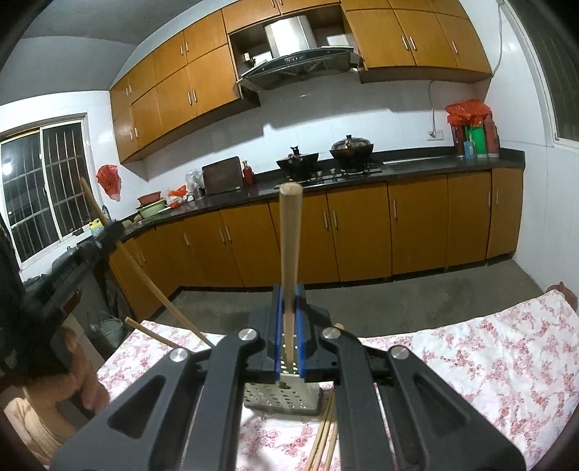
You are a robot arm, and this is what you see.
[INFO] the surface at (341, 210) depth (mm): 1343
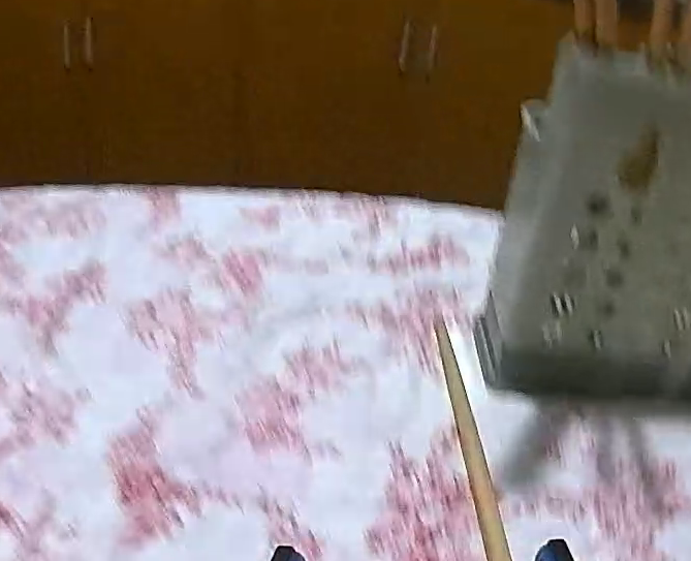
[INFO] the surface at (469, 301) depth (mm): 314
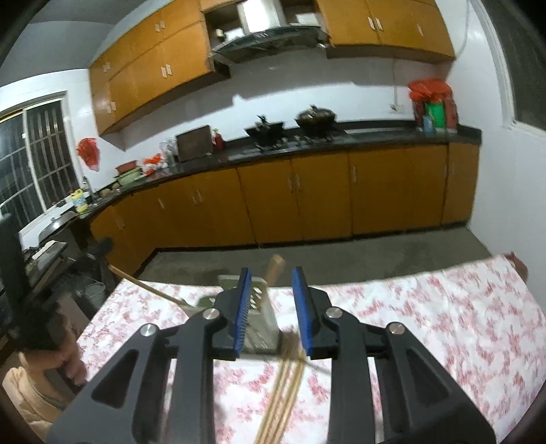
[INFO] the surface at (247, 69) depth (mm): 1524
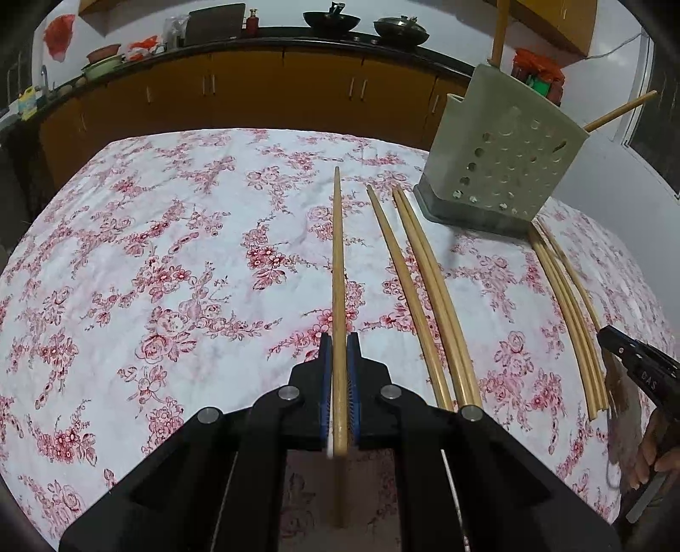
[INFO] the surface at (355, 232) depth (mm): 192
